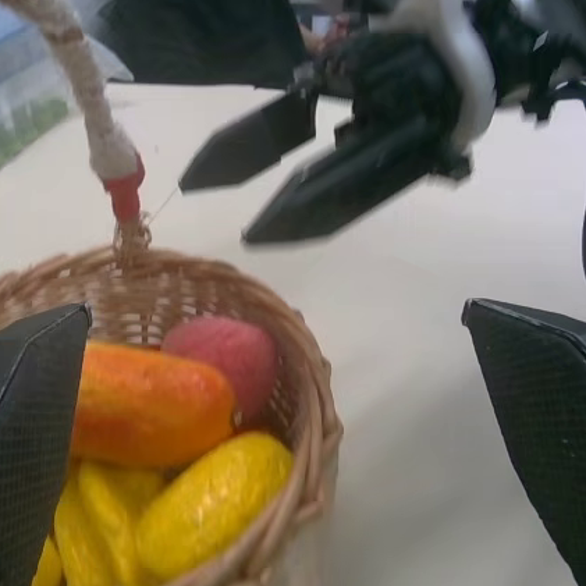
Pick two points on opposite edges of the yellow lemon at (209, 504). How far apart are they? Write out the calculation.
True size ~ 6.9 cm
Opposite edges: (146, 568), (274, 440)
Size in the image = sqrt((274 - 146)**2 + (568 - 440)**2) = 181 px
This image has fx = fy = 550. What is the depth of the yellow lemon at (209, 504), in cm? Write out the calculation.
Depth = focal length * true size / size in the image = 550 * 6.9 / 181 = 21.0 cm
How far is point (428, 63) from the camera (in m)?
0.193
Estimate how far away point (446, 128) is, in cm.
19.9
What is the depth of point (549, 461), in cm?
7.6
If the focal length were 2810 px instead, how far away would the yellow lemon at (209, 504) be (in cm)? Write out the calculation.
Depth = focal length * true size / size in the image = 2810 * 6.9 / 181 = 107.1 cm
